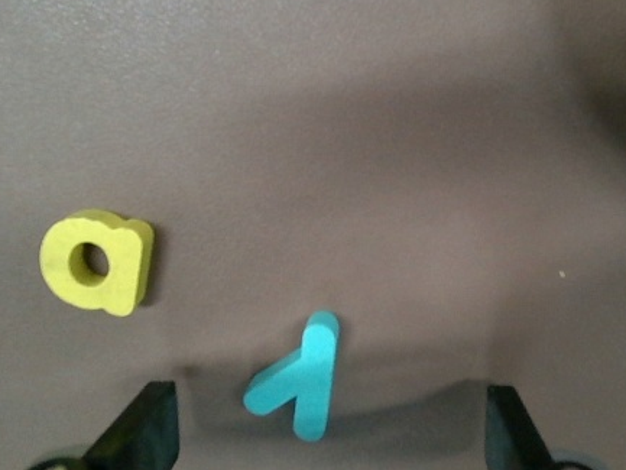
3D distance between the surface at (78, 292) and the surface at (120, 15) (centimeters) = 7.0
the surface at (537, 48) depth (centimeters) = 12.2
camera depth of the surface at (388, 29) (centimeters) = 12.6
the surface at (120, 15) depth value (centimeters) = 13.4
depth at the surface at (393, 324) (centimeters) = 14.9
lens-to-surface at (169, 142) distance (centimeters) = 14.2
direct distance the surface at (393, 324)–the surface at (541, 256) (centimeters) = 4.2
